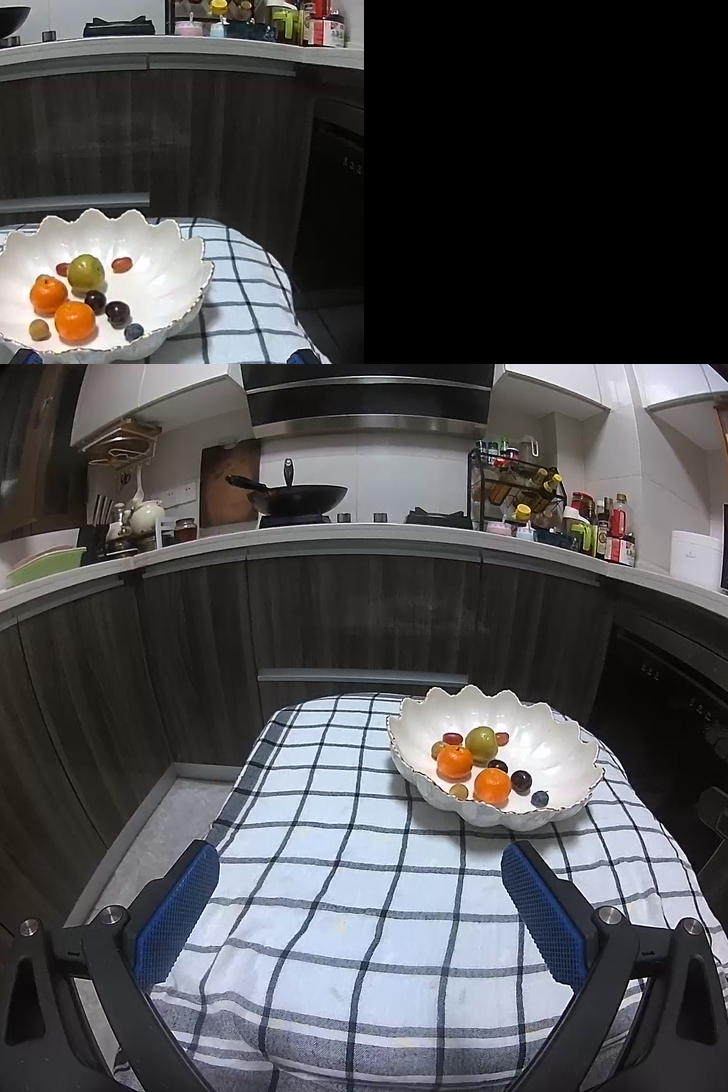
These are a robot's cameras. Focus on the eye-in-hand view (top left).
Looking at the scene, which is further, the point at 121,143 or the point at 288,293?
the point at 121,143

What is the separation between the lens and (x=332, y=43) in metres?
0.870

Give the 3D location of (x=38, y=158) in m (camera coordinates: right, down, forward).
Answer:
(-0.350, -0.066, 0.851)

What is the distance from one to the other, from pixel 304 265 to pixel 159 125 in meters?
0.518

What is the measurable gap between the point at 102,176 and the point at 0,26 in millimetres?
585

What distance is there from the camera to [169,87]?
2.745 feet

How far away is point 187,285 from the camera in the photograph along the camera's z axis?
0.416 meters

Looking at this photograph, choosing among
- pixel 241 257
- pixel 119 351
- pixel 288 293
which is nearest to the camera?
pixel 119 351

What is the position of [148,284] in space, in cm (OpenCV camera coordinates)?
(-4.3, 13.2, 45.7)

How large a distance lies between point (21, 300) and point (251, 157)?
0.667 metres

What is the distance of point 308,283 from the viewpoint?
0.889 meters

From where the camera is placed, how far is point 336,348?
28.51 inches

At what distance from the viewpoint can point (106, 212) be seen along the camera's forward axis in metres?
0.912

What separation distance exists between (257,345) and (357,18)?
922mm

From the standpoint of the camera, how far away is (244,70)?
84.0 centimetres

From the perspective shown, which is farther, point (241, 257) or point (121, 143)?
point (121, 143)

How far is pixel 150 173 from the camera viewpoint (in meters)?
0.901

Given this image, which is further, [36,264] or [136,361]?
[36,264]

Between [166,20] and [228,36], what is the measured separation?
0.390 metres

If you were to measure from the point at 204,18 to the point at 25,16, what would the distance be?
59.7 cm

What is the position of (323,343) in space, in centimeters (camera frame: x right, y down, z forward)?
(35.4, 37.9, 77.9)

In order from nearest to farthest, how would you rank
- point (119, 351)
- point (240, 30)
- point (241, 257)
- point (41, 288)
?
point (119, 351), point (41, 288), point (241, 257), point (240, 30)

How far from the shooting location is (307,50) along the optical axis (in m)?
0.796
